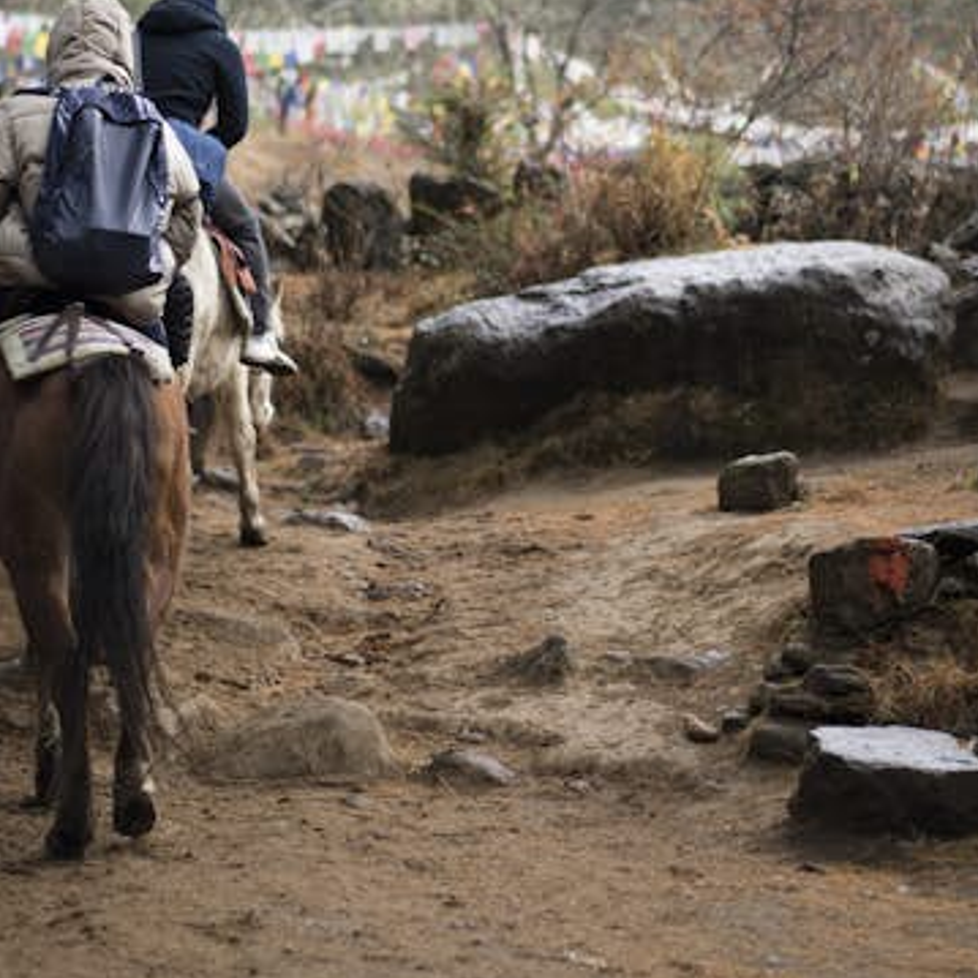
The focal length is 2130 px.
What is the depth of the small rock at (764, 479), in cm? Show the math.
Endpoints: (715, 483), (803, 483)
True span ≈ 40.3 cm
Span in the image = 803 − 715 = 88 px
Depth = focal length × true span / span in the image = 2130 × 40.3 / 88 = 975.4 cm
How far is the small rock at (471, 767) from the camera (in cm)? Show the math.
Endpoints: (428, 761), (515, 773)
True span ≈ 28.2 cm
Span in the image = √((515 − 428)² + (773 − 761)²) = 88 px
Depth = focal length × true span / span in the image = 2130 × 28.2 / 88 = 682.6 cm
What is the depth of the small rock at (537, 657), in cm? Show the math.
Endpoints: (502, 676), (569, 639)
True span ≈ 28.3 cm
Span in the image = √((569 − 502)² + (676 − 639)²) = 77 px
Depth = focal length × true span / span in the image = 2130 × 28.3 / 77 = 782.8 cm
